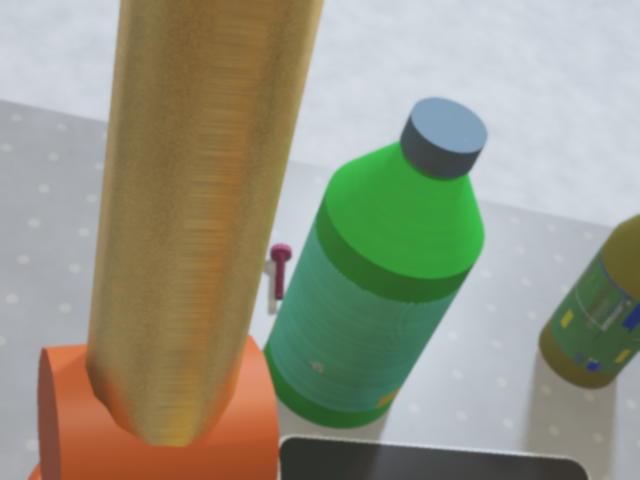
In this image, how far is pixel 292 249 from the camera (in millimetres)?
508

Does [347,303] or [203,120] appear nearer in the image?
[203,120]

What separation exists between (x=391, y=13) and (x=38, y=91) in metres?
0.85

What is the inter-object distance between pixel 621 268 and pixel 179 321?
0.864 ft

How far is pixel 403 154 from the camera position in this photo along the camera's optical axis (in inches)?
14.10

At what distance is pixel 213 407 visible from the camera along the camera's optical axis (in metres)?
0.28

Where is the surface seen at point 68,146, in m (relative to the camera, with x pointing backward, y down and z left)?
(-0.515, -0.050, 0.135)

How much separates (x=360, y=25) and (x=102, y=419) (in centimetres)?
189.6

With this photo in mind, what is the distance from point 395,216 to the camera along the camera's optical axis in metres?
0.36

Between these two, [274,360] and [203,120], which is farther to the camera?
[274,360]

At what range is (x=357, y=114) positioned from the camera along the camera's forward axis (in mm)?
1881

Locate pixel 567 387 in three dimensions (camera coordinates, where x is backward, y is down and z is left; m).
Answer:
(-0.496, 0.076, -0.128)

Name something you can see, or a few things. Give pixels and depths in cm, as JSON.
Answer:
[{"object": "bolt", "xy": [280, 259], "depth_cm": 49.0}]

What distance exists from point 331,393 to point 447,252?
95 mm

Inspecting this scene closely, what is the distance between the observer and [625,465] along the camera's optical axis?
47.2cm

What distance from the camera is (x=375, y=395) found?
1.392 feet

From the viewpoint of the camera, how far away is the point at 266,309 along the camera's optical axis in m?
0.48

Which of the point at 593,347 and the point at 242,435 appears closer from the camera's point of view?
the point at 242,435
